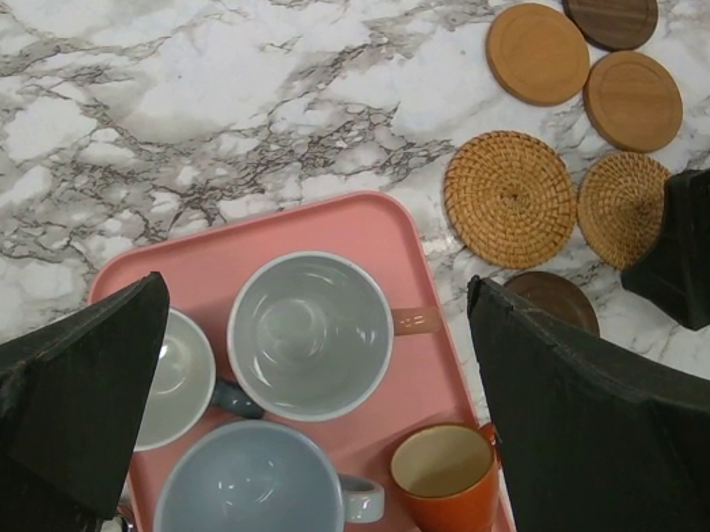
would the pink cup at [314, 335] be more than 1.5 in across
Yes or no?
yes

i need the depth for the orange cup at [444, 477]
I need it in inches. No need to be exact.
13 in

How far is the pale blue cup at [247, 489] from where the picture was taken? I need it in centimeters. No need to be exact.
30 cm

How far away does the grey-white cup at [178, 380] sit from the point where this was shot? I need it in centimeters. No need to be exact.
30 cm

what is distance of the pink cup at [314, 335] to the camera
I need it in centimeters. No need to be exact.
32 cm

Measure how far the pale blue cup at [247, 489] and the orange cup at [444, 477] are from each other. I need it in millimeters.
118 mm

